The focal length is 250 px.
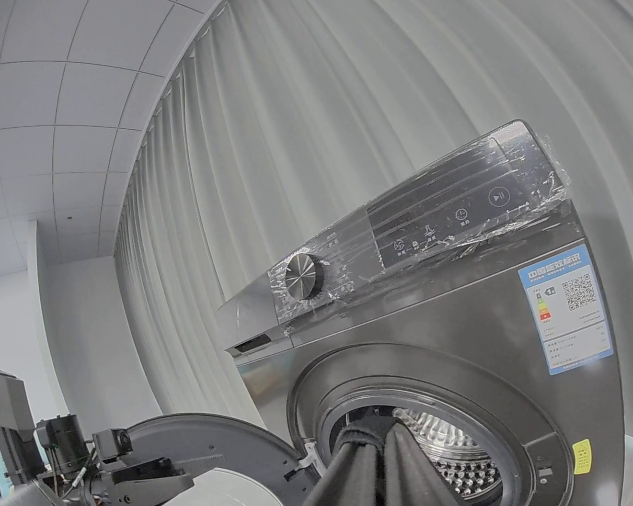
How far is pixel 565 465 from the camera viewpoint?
120 mm

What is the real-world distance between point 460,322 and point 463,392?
8.8cm

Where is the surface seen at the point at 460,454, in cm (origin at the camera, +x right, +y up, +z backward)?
(32.6, -48.4, -40.8)

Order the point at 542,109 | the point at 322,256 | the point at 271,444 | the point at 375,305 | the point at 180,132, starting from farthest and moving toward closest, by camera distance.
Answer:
1. the point at 180,132
2. the point at 542,109
3. the point at 271,444
4. the point at 322,256
5. the point at 375,305

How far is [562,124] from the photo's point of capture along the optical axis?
0.382m

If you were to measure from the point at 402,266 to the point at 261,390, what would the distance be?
15.04 inches

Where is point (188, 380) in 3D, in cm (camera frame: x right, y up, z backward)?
(-107.6, -97.2, -178.6)

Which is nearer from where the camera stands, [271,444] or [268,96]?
[271,444]

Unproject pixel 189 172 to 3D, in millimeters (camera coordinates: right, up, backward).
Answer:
(-774, 495, -1470)

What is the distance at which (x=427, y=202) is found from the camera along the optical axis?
22.8cm

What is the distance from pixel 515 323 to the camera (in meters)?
0.174

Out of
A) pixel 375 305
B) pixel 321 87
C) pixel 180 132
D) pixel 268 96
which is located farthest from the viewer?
pixel 180 132

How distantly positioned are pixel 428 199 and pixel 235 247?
1044mm

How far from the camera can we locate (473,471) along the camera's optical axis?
1.108 feet

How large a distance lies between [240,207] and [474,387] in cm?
110.0

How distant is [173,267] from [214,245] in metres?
0.673

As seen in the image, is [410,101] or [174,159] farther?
[174,159]

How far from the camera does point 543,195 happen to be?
0.500 feet

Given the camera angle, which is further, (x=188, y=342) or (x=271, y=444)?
(x=188, y=342)

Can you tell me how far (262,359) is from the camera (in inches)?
16.63

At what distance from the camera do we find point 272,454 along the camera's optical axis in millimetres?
353

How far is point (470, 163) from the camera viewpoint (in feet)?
0.661

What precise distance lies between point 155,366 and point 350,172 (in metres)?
3.008
